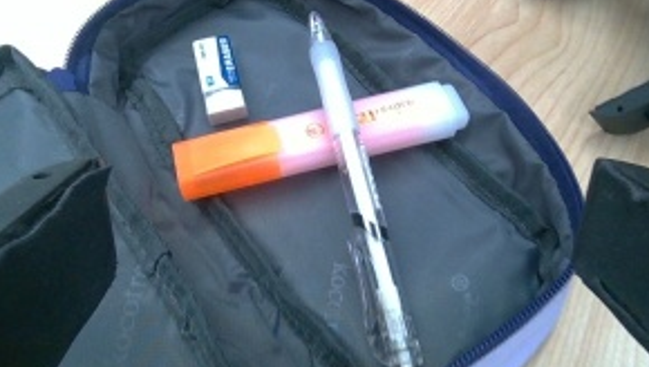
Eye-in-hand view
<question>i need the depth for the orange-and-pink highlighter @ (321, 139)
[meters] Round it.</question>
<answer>0.19 m</answer>
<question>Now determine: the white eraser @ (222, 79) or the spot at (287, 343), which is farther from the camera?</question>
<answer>the white eraser @ (222, 79)</answer>
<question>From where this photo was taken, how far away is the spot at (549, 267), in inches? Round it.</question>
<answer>7 in</answer>
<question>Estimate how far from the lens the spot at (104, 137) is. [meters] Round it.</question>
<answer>0.19 m</answer>
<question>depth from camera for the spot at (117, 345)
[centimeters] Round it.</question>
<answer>15 cm</answer>
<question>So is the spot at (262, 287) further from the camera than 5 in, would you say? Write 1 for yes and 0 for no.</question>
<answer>1</answer>
